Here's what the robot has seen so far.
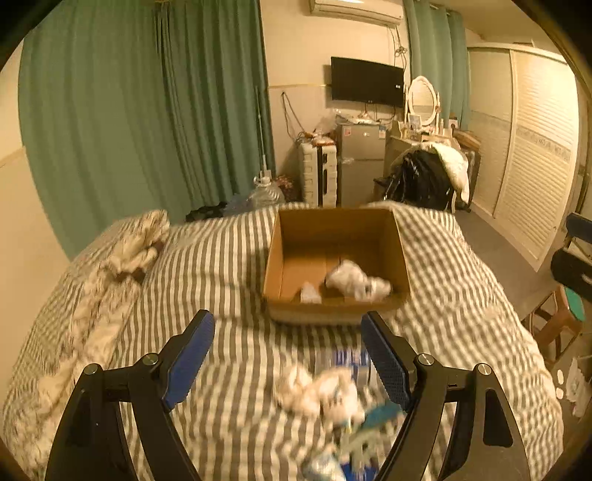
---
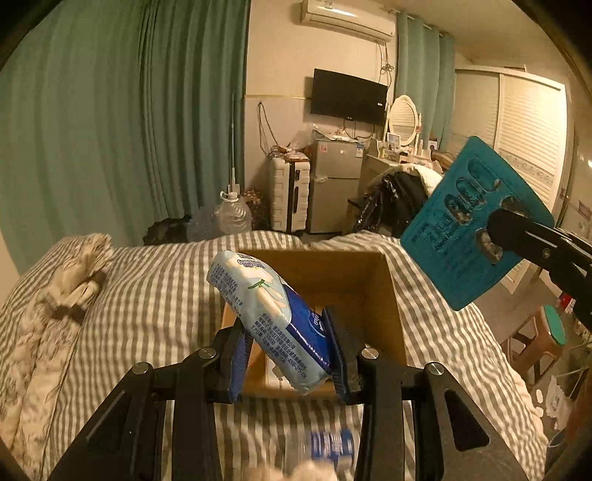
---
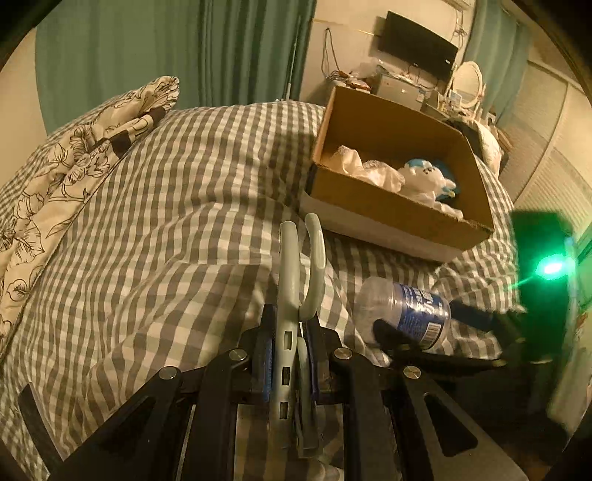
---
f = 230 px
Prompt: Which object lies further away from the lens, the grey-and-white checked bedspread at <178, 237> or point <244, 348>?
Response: The grey-and-white checked bedspread at <178, 237>

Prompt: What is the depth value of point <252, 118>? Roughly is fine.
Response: 30 centimeters

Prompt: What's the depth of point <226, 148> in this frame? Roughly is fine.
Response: 26 centimeters

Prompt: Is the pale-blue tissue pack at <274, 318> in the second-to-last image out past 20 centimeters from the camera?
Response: No

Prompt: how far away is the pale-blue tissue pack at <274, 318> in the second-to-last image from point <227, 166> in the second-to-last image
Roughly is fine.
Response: 208 centimeters

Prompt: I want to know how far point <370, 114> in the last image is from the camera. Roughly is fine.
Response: 27 centimeters

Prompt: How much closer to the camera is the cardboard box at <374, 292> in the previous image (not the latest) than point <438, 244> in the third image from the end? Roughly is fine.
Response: 6 centimeters

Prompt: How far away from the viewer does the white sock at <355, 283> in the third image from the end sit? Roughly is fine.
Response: 36 centimeters

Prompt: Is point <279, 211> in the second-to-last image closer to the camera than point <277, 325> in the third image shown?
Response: No

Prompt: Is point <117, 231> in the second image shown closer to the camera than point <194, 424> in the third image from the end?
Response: No

